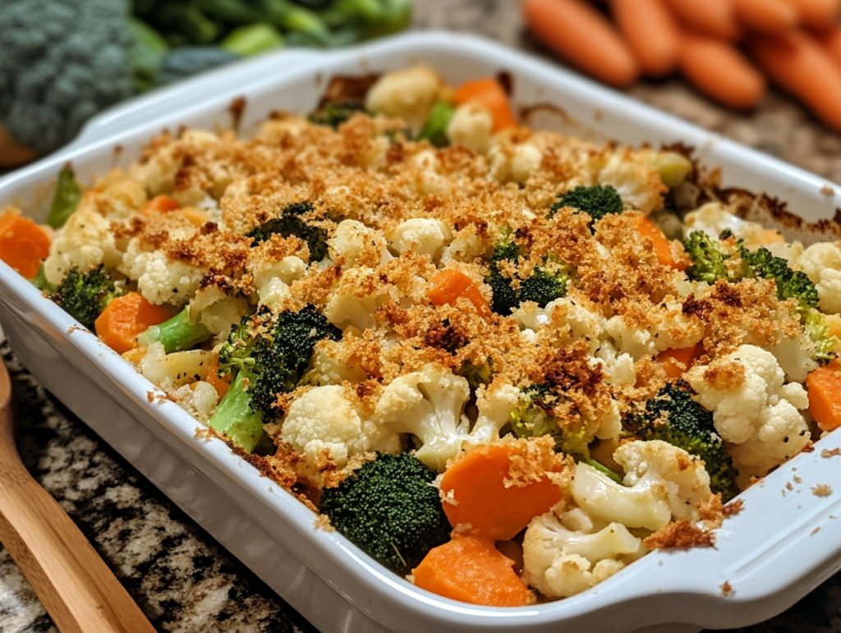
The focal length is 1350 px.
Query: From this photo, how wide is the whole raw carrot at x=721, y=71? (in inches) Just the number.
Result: 1.3
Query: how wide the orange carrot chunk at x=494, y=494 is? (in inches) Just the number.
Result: 1.3
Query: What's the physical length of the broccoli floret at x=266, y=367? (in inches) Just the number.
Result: 2.0
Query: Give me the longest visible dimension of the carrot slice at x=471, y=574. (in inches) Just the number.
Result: 1.4
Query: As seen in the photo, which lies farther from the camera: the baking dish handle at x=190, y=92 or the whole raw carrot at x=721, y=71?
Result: whole raw carrot
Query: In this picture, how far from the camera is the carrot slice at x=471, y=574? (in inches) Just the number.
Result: 15.8
